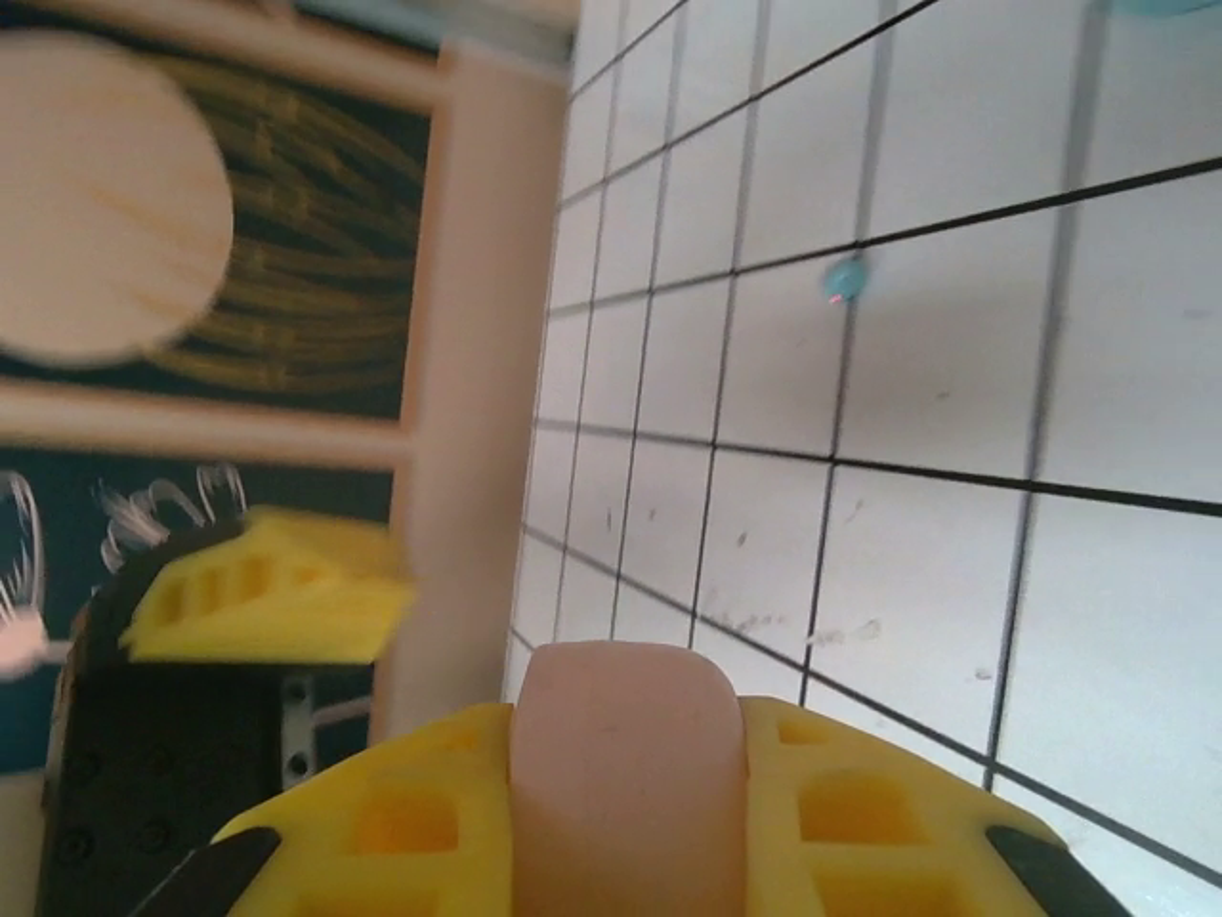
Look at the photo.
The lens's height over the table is 25 centimetres.
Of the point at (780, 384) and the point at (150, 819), the point at (780, 384) is lower.
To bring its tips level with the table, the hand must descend 20 centimetres.
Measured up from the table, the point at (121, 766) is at 27 centimetres.
